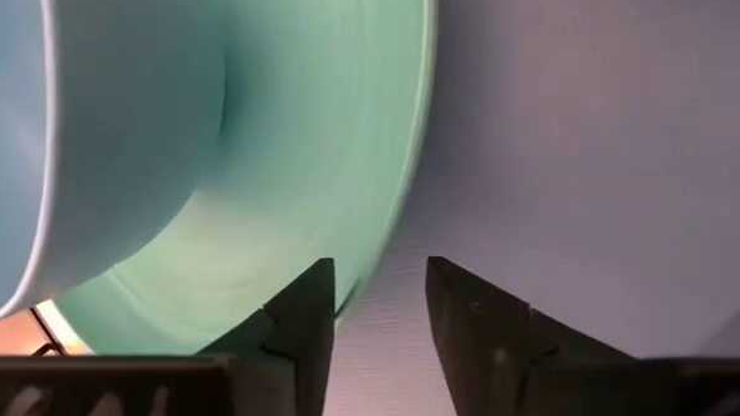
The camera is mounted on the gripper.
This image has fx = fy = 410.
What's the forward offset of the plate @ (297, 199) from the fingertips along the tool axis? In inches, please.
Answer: 1.9
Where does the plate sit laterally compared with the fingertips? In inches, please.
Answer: left 1.1
